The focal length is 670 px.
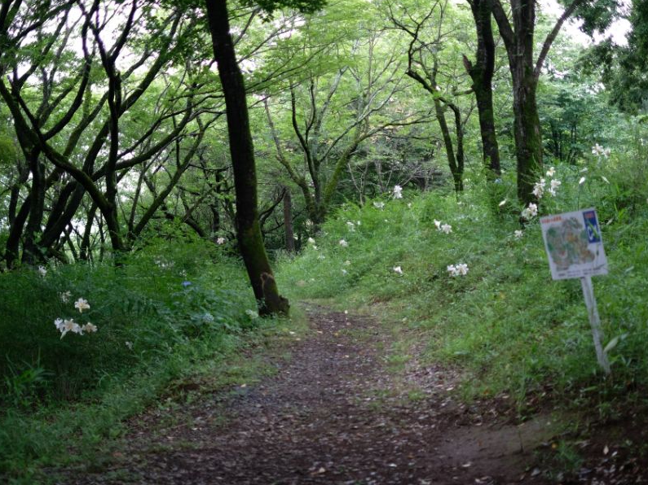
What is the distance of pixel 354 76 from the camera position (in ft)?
73.6

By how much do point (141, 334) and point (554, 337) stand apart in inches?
161

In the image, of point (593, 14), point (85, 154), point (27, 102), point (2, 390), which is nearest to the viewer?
point (2, 390)

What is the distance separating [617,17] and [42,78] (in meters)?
13.0

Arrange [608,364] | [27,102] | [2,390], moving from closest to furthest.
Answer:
1. [608,364]
2. [2,390]
3. [27,102]

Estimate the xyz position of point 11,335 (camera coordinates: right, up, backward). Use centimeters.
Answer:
(-305, -91, -659)

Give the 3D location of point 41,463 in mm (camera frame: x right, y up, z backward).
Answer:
(-1803, -1411, -4302)

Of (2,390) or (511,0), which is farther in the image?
(511,0)

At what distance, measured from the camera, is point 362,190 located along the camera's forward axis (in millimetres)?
27196

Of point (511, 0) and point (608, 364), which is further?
point (511, 0)

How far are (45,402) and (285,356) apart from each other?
101 inches

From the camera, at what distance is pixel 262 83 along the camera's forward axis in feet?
50.6

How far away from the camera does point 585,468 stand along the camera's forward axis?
12.1 feet

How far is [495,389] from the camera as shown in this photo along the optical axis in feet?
17.2

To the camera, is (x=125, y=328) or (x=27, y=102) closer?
(x=125, y=328)

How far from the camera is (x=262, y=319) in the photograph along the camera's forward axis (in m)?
8.85

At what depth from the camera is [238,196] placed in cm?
881

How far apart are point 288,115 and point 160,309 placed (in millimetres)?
16318

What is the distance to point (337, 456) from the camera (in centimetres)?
468

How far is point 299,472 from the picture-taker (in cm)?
440

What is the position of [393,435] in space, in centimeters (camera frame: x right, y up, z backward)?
(52, -145, -502)

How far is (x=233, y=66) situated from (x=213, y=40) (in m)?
0.42

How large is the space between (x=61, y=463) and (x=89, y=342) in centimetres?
246
